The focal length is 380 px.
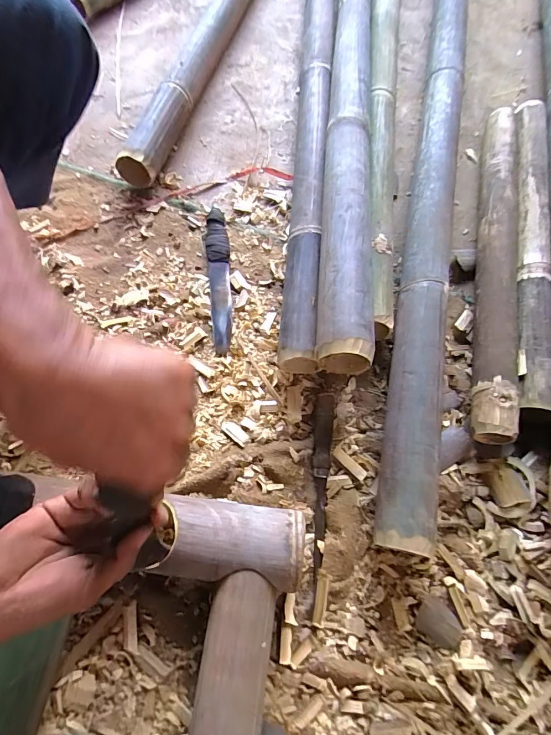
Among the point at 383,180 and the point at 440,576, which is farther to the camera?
the point at 383,180

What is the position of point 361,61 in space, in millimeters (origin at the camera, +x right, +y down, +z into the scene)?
(150, -532, 655)

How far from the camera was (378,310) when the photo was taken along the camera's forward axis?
0.517 metres

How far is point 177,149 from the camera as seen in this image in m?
0.699

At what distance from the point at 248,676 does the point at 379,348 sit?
42.0 cm

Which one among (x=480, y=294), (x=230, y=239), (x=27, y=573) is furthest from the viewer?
(x=230, y=239)

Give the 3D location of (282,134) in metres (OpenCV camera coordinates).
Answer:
(0.014, -0.452, 0.728)

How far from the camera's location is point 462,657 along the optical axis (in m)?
0.415

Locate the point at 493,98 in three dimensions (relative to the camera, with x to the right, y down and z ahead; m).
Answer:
(0.460, -0.567, 0.792)

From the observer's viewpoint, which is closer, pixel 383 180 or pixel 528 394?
pixel 528 394

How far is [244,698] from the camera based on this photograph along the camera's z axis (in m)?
0.348

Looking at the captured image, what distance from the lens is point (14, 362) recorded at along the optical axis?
18.6cm

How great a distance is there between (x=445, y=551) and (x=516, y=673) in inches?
5.29

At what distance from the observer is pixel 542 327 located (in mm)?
519

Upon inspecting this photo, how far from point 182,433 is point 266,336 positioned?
1.143 feet

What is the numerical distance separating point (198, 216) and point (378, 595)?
24.13 inches

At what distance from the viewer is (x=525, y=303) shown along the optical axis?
54.4 centimetres

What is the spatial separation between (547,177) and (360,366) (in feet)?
1.630

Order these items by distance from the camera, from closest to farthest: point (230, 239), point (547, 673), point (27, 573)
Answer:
point (27, 573) < point (547, 673) < point (230, 239)

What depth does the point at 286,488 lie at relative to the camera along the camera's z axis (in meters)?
0.482

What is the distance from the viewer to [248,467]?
492 mm

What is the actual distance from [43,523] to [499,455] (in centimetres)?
51.6

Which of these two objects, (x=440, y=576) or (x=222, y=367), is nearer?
(x=440, y=576)
